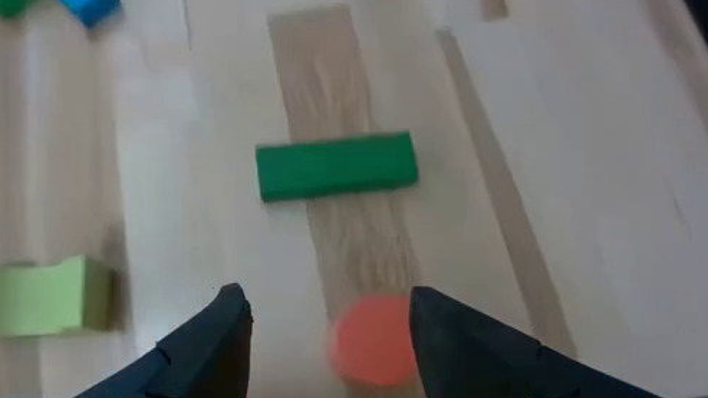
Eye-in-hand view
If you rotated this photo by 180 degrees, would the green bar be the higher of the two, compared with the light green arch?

No

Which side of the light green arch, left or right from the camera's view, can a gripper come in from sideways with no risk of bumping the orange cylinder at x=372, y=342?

Left

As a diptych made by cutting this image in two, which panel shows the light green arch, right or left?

Left

